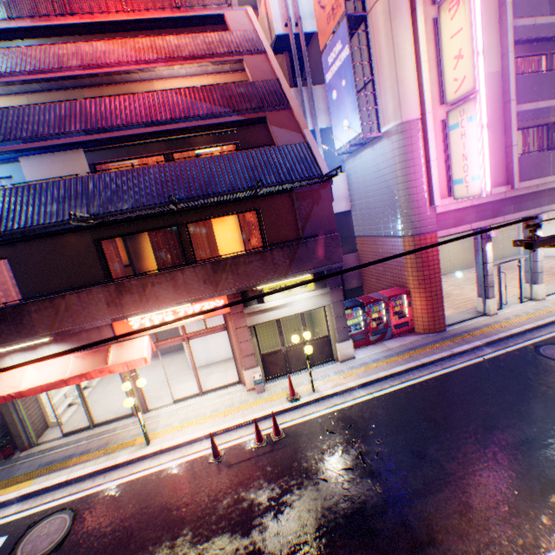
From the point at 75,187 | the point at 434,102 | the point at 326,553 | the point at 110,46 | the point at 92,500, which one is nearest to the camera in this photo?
the point at 326,553

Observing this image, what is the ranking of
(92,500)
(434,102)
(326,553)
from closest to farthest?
(326,553)
(92,500)
(434,102)

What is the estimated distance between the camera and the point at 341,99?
1271 centimetres

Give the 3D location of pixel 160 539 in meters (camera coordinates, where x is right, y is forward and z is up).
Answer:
(-2.64, 6.29, -5.95)

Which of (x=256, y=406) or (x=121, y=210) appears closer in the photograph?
(x=121, y=210)

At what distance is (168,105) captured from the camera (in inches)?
416

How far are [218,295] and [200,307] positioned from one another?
4.44 ft

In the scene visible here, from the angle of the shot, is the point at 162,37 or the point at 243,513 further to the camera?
the point at 162,37

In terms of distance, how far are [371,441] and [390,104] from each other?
478 inches

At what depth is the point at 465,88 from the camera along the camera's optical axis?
9.74 metres

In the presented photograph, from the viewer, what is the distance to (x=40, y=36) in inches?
509

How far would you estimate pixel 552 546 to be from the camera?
4832 millimetres

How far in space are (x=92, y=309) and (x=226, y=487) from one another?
21.2 feet

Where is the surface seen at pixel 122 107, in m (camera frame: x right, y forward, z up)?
(-5.77, 10.34, 6.32)

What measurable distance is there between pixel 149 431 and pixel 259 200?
9.22m

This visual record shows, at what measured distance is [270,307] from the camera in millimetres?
10727

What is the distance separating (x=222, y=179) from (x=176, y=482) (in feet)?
30.2

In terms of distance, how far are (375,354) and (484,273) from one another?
21.4ft

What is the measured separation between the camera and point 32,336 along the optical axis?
835 cm

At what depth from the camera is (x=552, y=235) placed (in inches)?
121

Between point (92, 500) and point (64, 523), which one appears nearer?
point (64, 523)

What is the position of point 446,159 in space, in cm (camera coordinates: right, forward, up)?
(685, 1127, 477)

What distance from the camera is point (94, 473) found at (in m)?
8.53
